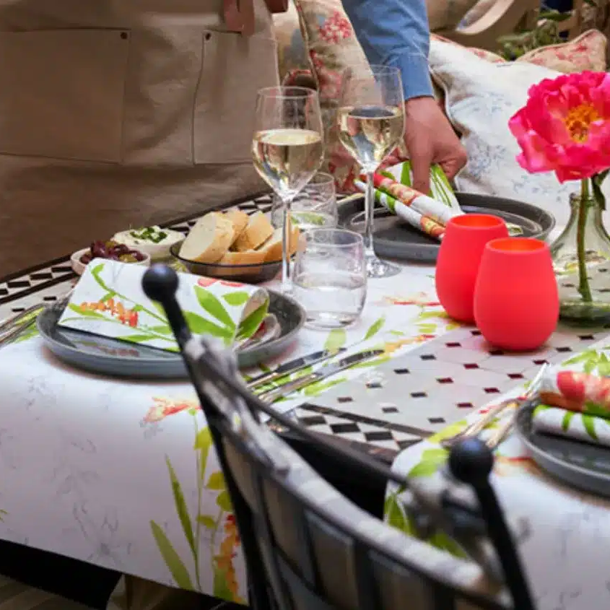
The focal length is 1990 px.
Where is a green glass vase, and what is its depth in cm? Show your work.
Pixel: (590, 268)
Edges: (578, 194), (597, 326)
Apparent size = √((597 − 578)² + (326 − 194)²) = 133 px
Real size ≈ 14.2 cm
Distance from the camera = focal length × real size ÷ apparent size = 1990 × 14.2 ÷ 133 = 212.5 cm
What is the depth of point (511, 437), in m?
1.775
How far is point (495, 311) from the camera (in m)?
1.994
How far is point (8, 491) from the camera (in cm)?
191.6
